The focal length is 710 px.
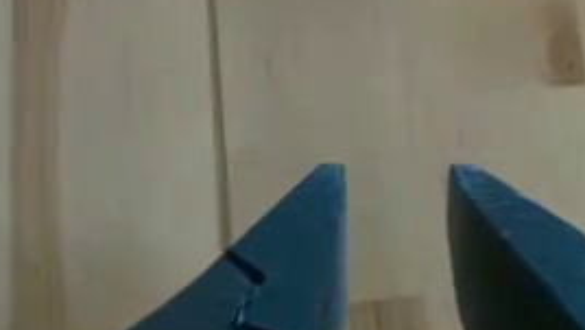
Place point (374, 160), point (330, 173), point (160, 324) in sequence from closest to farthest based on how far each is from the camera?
point (160, 324)
point (330, 173)
point (374, 160)

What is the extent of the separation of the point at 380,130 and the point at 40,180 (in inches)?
2.92

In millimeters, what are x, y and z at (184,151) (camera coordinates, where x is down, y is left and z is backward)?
(-3, 23, -158)

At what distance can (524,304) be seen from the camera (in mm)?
77

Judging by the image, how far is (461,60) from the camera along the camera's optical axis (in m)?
0.161

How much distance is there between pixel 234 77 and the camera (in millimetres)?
160

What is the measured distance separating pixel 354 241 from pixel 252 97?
0.128 ft

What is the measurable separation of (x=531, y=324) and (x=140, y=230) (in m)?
0.100

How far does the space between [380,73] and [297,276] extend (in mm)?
96

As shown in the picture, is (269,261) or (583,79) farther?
(583,79)

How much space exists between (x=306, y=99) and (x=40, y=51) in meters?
0.060

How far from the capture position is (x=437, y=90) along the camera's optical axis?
160mm

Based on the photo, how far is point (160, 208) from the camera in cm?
15.7

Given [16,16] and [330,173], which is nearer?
[330,173]

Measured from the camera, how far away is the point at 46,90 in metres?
0.159

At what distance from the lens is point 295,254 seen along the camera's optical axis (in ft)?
0.251

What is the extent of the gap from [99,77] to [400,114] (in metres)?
0.067

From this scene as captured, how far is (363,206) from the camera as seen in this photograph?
6.21 inches

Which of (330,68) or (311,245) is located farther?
(330,68)

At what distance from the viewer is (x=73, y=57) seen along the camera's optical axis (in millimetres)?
160

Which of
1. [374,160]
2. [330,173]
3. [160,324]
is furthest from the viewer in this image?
[374,160]

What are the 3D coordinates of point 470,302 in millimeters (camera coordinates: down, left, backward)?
(18, -24, -96)

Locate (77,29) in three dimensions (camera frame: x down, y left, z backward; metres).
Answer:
(-0.031, 0.048, -0.161)
